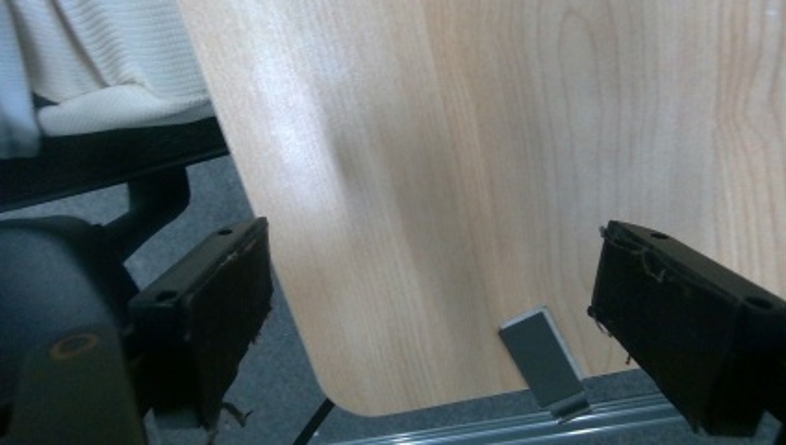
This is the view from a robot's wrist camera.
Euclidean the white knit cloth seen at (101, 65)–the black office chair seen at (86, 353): 0.201 m
